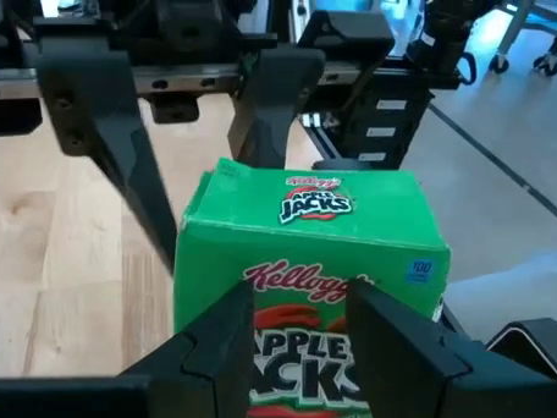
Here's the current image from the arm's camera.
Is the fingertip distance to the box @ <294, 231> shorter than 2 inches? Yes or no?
yes
